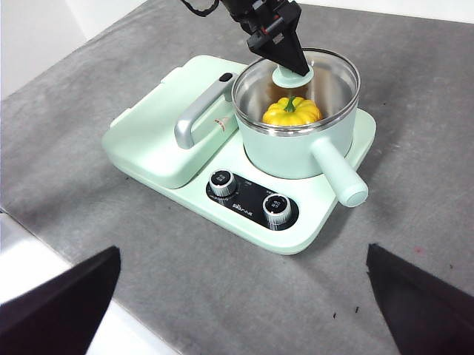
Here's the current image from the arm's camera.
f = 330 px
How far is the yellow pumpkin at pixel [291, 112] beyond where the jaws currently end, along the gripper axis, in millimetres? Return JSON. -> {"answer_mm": 337}
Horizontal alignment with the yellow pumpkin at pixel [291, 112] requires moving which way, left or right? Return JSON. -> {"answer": "right"}
